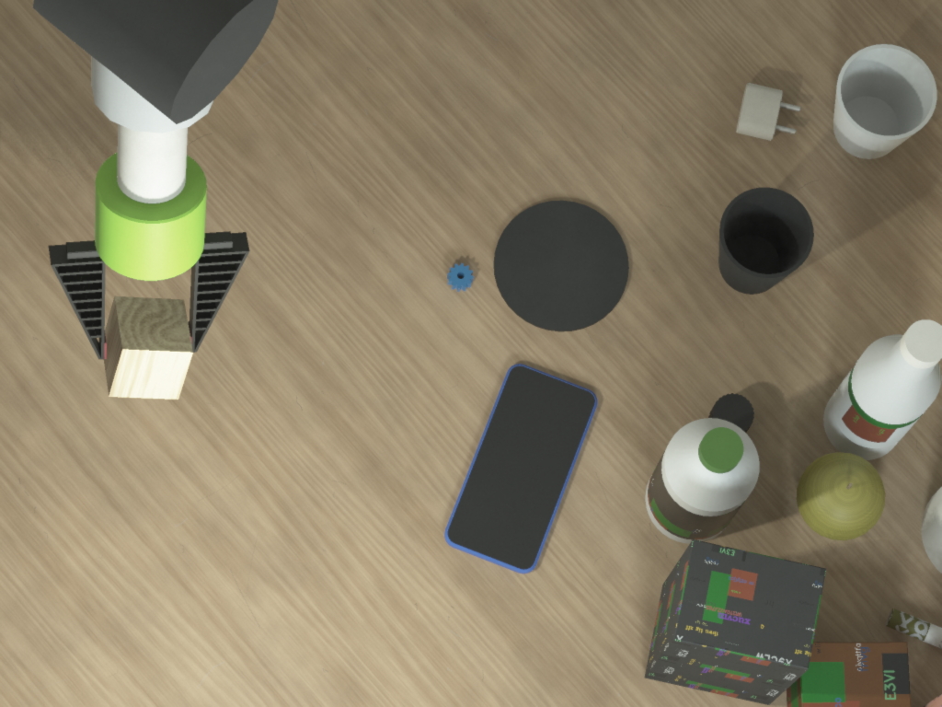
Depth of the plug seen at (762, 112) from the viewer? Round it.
7 feet.
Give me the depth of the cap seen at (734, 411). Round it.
7 feet.
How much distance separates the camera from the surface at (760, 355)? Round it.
7 feet.
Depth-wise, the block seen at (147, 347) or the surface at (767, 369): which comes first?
The block seen at (147, 347).
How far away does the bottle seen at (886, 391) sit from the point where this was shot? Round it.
7 feet.
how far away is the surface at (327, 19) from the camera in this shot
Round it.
7 feet.
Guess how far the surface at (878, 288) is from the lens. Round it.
7 feet.
